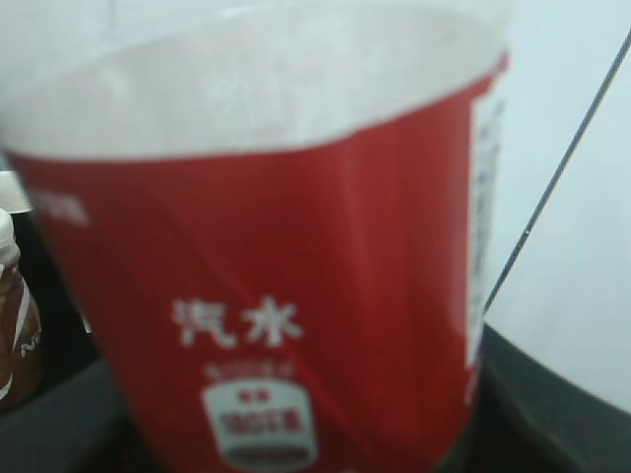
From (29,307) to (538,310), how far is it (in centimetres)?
38.2

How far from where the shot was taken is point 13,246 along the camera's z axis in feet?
1.08

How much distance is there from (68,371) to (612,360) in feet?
1.38

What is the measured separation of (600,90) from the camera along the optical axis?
31.0cm

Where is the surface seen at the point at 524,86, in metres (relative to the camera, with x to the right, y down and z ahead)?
(0.140, -0.090, 0.332)

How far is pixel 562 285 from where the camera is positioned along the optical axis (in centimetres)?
36.2

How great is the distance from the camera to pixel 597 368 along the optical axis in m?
0.37

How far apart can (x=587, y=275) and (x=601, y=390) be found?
0.325 feet

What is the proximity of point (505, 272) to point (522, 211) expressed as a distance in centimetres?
5.2

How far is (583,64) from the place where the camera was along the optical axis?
1.019ft

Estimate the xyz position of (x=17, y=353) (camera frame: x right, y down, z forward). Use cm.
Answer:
(-21.6, 9.7, 35.1)

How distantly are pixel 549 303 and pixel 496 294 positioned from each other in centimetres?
3.8

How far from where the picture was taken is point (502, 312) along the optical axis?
15.43 inches

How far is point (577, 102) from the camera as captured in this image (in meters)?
0.32

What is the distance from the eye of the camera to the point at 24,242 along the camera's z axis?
0.47m

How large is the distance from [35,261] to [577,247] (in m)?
0.48

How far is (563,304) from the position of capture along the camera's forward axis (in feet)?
1.20

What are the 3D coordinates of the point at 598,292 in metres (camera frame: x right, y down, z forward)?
(0.203, 0.053, 0.352)
